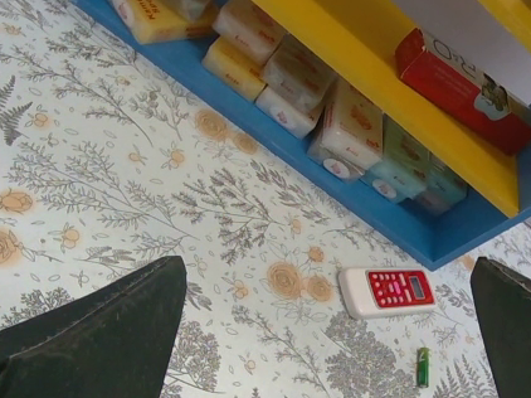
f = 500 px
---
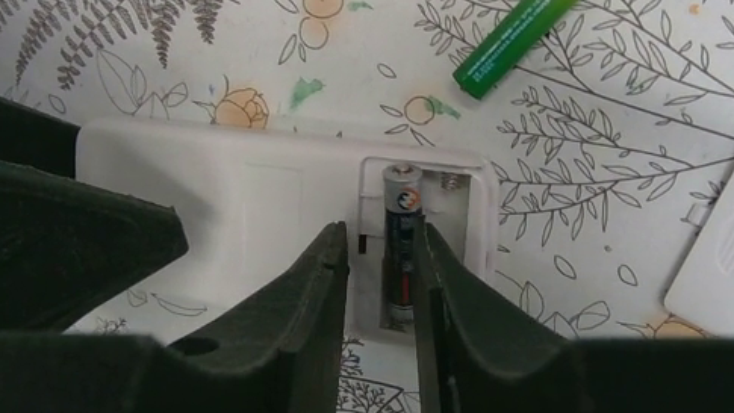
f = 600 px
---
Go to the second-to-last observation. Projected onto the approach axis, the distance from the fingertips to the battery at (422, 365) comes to 12.9 centimeters.
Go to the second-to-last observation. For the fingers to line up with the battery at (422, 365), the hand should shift 9.5 centimeters right.
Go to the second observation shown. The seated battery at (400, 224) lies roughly 0.6 centimeters from the fingertips.
